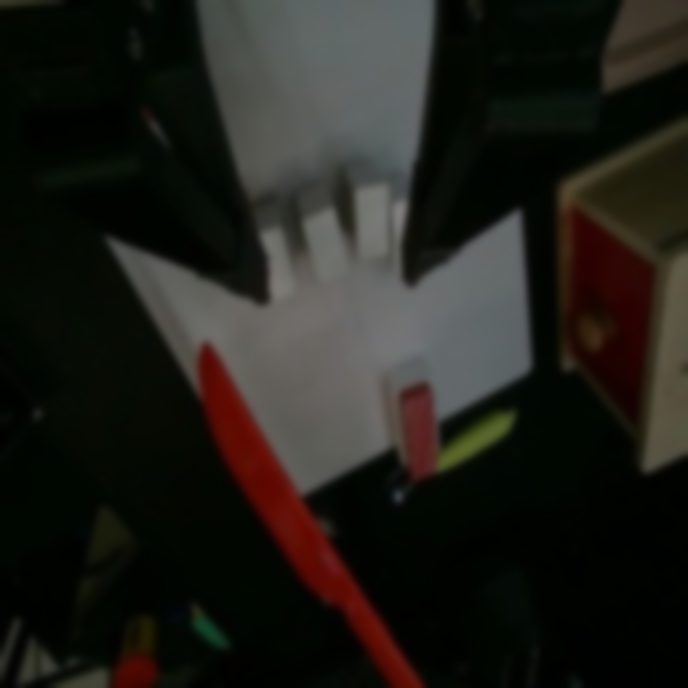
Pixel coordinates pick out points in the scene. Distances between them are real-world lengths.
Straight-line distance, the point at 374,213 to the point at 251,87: 9.2cm.
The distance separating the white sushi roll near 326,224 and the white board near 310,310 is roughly 7.8cm.
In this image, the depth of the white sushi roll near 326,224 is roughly 25.4cm.
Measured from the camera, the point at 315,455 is 38.6cm away.
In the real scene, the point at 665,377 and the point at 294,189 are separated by 25.9cm, point to point.
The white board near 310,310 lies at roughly 32.2cm from the camera.
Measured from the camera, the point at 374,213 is 25.5cm away.
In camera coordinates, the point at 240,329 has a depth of 31.6cm.
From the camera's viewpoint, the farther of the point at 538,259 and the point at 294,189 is the point at 538,259.
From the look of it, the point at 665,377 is 27.1cm from the camera.
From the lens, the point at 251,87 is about 24.8cm away.
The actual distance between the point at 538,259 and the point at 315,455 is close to 23.0cm.
